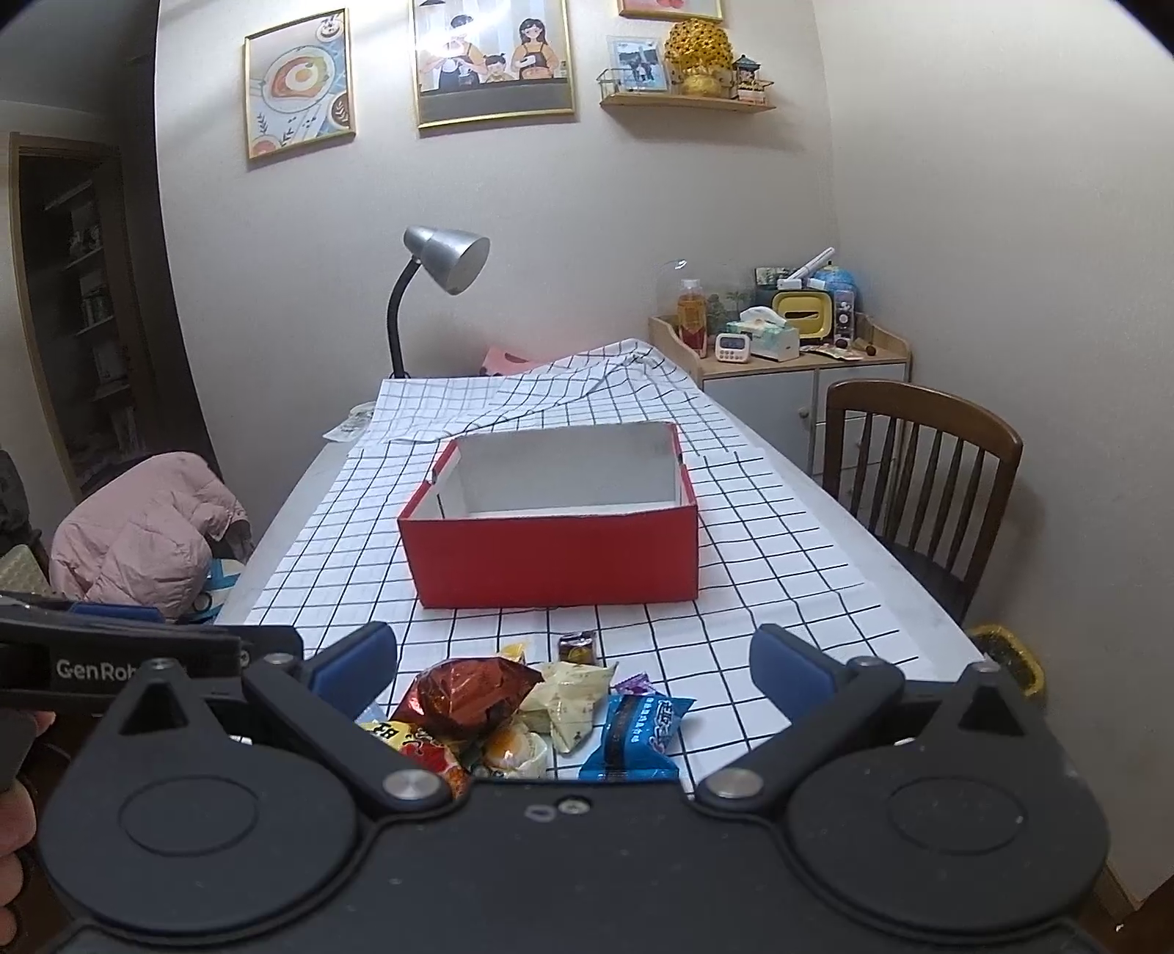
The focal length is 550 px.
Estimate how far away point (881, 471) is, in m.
1.078
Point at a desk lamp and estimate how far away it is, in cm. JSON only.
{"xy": [440, 277], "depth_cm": 101.5}
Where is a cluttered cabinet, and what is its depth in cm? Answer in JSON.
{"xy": [784, 346], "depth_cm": 117.9}
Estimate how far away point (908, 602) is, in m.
0.477
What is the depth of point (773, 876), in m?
0.042
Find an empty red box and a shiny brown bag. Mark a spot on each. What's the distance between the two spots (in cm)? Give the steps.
Empty red box: at (554, 555), depth ≈ 50.8 cm
Shiny brown bag: at (467, 693), depth ≈ 34.6 cm
Gap across the image ≈ 9.4 cm
Depth gap = 50.8 - 34.6 = 16.2 cm
Straight-line distance = sqrt(gap across the image^2 + depth gap^2) = sqrt(9.4^2 + 16.2^2) = 18.7 cm
